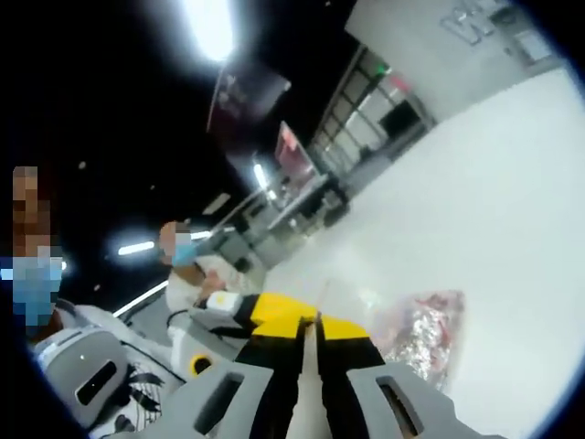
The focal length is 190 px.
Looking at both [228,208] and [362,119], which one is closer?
[362,119]

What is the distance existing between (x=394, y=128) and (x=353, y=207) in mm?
3529

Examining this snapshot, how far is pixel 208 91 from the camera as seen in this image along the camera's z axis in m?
1.906

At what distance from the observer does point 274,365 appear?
0.062 m

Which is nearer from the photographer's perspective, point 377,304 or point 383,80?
point 377,304

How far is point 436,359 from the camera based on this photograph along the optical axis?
3.02 inches

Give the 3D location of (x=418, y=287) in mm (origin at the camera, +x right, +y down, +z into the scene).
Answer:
(100, 53, 146)

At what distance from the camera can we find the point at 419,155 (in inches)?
21.35

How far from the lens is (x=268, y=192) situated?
15.446 ft

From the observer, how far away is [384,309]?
0.156 metres

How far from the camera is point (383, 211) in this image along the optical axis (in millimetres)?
374

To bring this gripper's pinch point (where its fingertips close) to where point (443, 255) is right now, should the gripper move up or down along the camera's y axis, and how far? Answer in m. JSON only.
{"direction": "up", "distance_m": 0.029}

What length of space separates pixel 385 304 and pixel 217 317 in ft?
0.497

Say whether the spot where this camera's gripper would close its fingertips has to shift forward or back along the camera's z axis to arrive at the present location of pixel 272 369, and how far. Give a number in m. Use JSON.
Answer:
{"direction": "back", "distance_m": 0.068}

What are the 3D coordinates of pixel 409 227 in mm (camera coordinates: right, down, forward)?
(148, -1, 246)

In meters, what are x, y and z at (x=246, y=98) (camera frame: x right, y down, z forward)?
(-0.230, -0.503, 0.602)

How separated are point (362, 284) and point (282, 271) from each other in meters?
0.364

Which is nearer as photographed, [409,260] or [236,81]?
[409,260]

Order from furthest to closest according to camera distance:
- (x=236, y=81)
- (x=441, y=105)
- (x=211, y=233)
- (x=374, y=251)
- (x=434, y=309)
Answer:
1. (x=211, y=233)
2. (x=441, y=105)
3. (x=236, y=81)
4. (x=374, y=251)
5. (x=434, y=309)

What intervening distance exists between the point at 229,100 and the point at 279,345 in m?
0.889

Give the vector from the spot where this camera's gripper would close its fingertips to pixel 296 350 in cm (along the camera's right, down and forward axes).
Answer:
(-1.5, -0.1, -5.4)

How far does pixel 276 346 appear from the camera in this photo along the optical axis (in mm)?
75

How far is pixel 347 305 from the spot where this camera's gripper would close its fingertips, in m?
0.090

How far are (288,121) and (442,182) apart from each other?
1.774ft

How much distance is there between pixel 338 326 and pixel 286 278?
1.251ft

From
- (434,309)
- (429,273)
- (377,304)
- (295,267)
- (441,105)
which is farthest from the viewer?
(441,105)

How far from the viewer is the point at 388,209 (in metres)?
0.364
